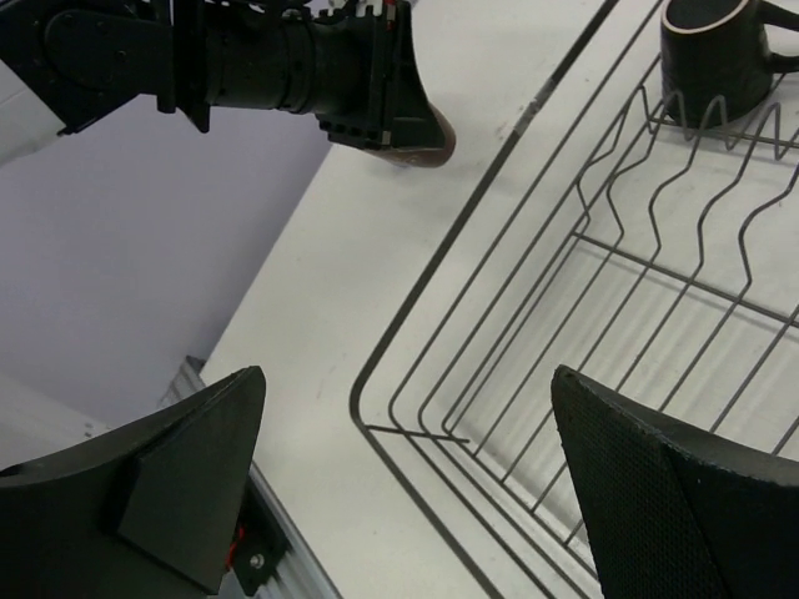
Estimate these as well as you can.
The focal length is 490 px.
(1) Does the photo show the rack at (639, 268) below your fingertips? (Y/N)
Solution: N
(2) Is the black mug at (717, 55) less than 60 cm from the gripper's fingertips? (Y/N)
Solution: Y
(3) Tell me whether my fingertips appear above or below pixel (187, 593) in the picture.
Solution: above
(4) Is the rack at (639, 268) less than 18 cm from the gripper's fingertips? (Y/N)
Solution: N
